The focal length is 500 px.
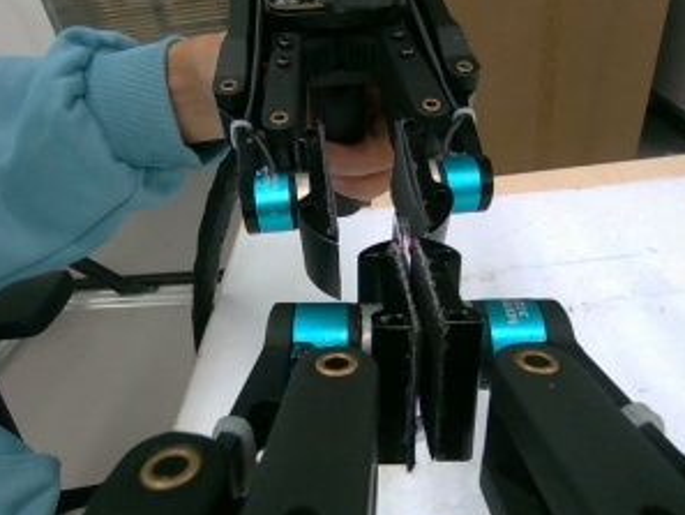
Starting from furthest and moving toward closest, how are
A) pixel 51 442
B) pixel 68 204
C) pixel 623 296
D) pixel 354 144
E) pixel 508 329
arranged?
1. pixel 51 442
2. pixel 623 296
3. pixel 68 204
4. pixel 354 144
5. pixel 508 329

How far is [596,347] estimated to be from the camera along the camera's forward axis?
1.145 ft

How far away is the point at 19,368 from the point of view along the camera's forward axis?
1482mm

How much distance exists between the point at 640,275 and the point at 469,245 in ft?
0.475

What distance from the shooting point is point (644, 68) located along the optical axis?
179.0 cm

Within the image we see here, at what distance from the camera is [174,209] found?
87.40 inches

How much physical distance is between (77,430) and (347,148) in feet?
4.310

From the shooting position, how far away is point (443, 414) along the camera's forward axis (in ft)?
0.269

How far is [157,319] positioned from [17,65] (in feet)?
4.489

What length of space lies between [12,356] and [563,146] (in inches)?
80.68

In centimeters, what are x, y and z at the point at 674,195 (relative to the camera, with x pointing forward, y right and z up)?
(50.2, 33.8, 6.3)

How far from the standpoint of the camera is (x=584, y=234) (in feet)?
1.532

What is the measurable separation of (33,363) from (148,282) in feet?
1.355

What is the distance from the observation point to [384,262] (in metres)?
0.109

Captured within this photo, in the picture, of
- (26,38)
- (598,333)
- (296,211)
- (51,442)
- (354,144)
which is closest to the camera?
(296,211)

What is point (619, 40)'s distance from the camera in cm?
173.0

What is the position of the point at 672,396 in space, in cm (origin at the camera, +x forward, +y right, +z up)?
(30.7, 20.7, -8.7)

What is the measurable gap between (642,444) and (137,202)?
0.316 m

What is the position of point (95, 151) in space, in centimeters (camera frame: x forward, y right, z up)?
(29.2, -14.2, 6.1)

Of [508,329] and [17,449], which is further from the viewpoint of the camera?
[17,449]

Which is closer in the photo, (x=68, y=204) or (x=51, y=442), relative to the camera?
(x=68, y=204)

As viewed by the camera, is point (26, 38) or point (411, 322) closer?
point (411, 322)

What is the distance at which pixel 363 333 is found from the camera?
0.088 m
